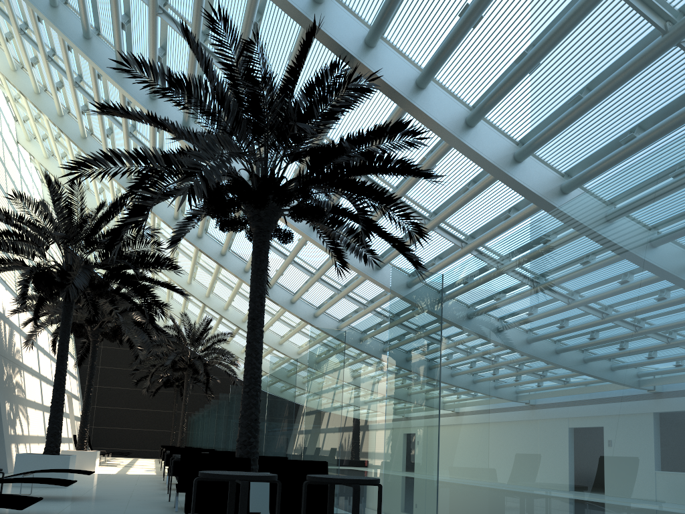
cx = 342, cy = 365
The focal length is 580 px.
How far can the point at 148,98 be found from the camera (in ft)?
45.0

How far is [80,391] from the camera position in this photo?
34979mm

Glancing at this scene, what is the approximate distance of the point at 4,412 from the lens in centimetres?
1586

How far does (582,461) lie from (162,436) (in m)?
35.6

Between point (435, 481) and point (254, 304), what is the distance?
4.18 m

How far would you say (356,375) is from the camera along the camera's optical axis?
7.38 m

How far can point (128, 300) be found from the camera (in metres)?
14.0

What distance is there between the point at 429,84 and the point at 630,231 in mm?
6751

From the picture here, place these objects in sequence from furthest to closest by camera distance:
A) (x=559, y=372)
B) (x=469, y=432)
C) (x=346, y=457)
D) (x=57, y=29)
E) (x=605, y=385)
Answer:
1. (x=57, y=29)
2. (x=346, y=457)
3. (x=469, y=432)
4. (x=559, y=372)
5. (x=605, y=385)

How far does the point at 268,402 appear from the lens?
34.2ft

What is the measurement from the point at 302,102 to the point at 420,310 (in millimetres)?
4936

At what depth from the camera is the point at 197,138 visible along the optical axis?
7.97 meters

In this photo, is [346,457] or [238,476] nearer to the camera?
[238,476]

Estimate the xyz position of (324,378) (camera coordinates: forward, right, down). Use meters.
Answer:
(7.82, -0.25, 0.17)

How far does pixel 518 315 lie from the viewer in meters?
4.13

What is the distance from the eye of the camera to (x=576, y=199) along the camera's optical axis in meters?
3.64

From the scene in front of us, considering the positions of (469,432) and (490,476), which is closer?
(490,476)

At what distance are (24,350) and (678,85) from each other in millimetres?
26574

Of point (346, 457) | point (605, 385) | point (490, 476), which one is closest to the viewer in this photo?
point (605, 385)

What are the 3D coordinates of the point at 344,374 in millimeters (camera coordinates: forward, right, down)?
(7890, 23, 120)

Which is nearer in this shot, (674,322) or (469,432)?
(674,322)

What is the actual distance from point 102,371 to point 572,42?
32.0 meters

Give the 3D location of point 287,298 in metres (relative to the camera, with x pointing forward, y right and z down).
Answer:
(20.50, -1.92, -2.34)
